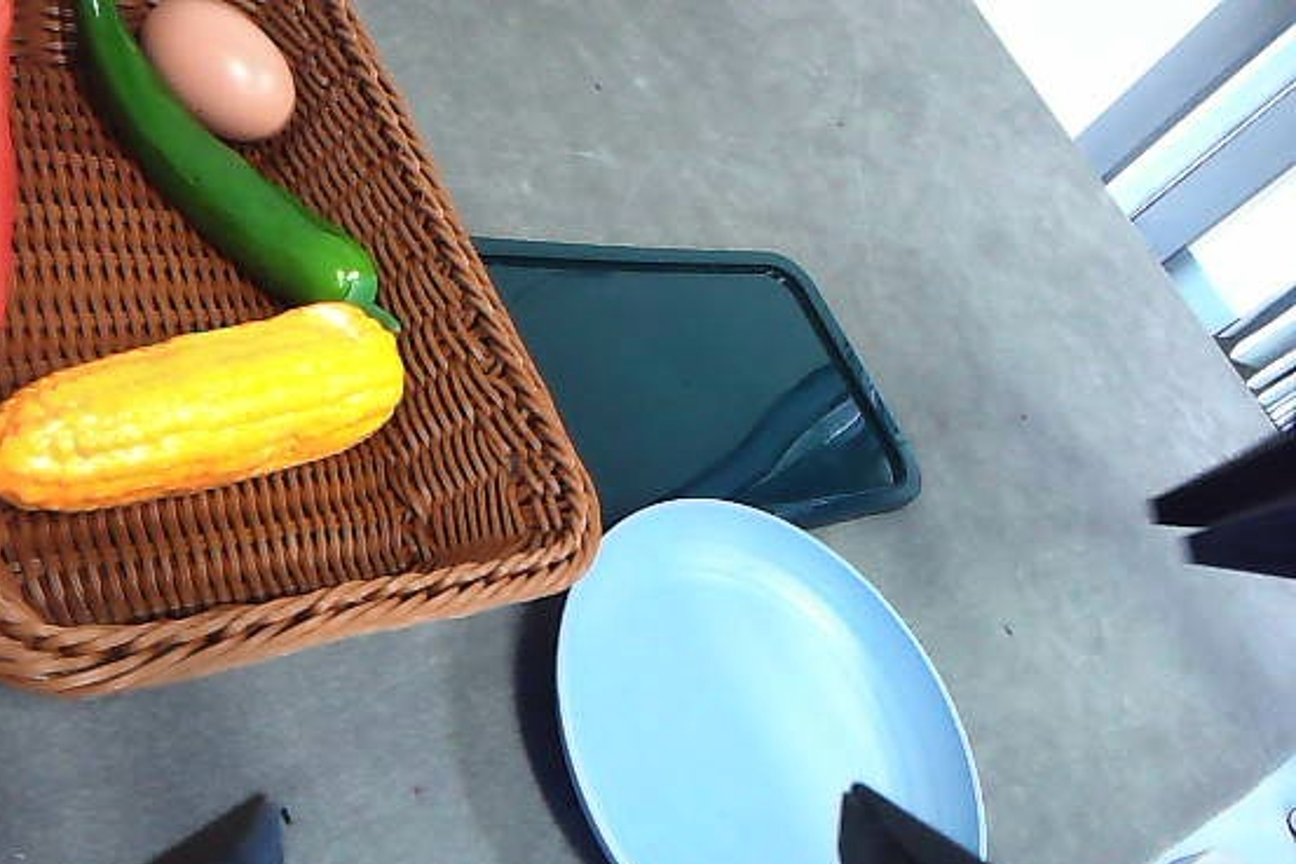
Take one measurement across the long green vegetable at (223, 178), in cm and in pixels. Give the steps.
True span ≈ 2.9 cm
Edge pixels: (187, 216), (244, 158)
Apparent span = sqrt((244 - 187)^2 + (216 - 158)^2) = 81 px
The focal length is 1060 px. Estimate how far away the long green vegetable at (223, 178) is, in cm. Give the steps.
Distance from the camera = focal length * true span / apparent span = 1060 * 2.9 / 81 = 38.0 cm
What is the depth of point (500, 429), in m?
0.365
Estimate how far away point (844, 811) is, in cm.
12.0
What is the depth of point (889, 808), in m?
0.112
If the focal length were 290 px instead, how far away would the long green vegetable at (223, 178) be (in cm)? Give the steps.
Distance from the camera = focal length * true span / apparent span = 290 * 2.9 / 81 = 10.4 cm
